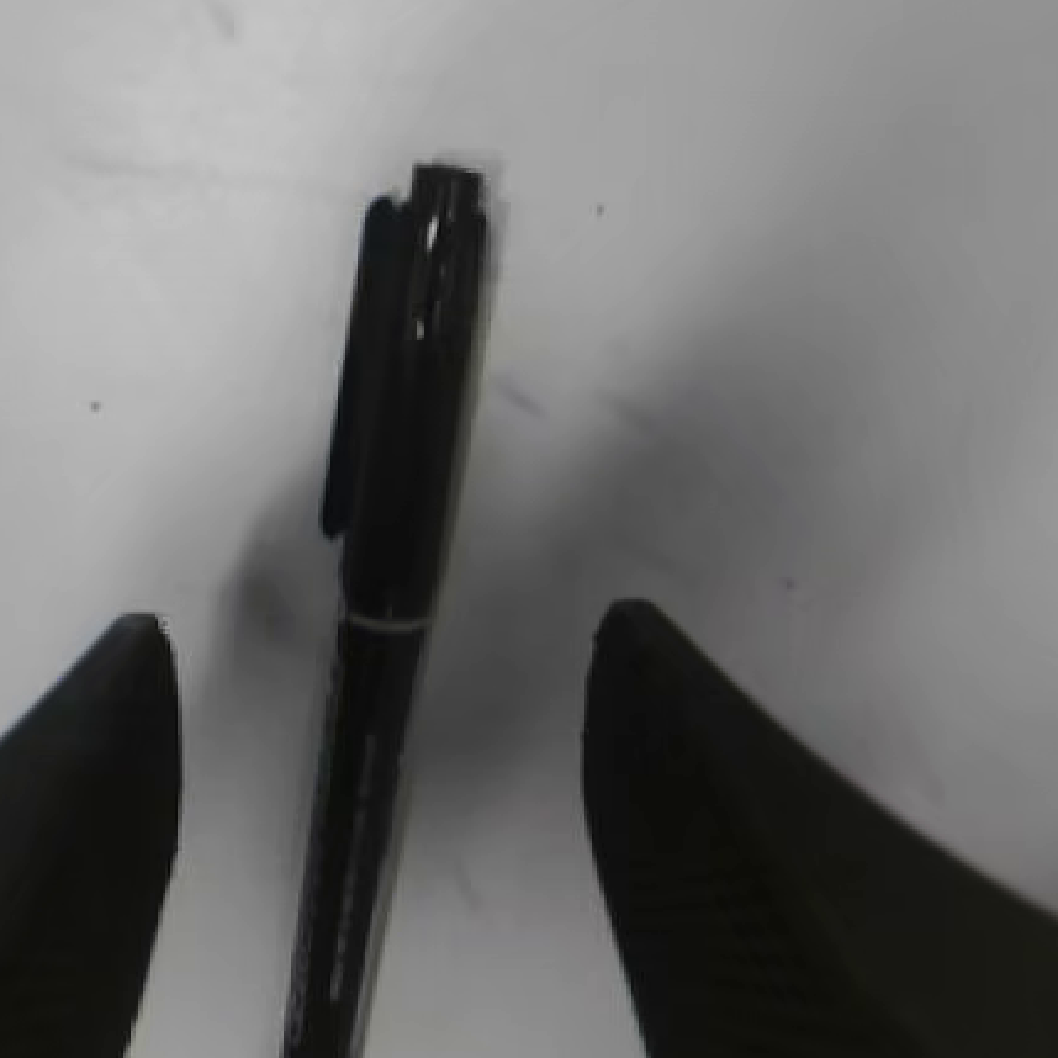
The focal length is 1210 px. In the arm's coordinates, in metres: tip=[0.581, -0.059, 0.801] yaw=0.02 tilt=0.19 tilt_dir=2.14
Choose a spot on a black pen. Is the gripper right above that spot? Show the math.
Black pen: pixel (395, 462)
Spot straight below the gripper: (391, 672)
Gap right in the picture ≈ 0.000 m
Gap up in the picture ≈ 0.024 m
Picture right, in the arm's axes = (cos(yaw), sin(yaw)) = (cos(0.02), sin(0.02)) = (1.000, 0.020)
Picture up, in the arm's axes = (-sin(yaw), cos(yaw)) = (-0.020, 1.000)
Move = gap right × picture right + gap up × picture up = 0.000 × (1.000, 0.020) + 0.024 × (-0.020, 1.000) = (0.000, 0.024) m
Target = tip + move = (0.581, -0.059) + (0.000, 0.024) = (0.581, -0.035) m
Length of the move = √(0.000² + 0.024²) = 0.024 m
Lined up (within 0.02 m)? 0.024 ≥ 0.02, so no
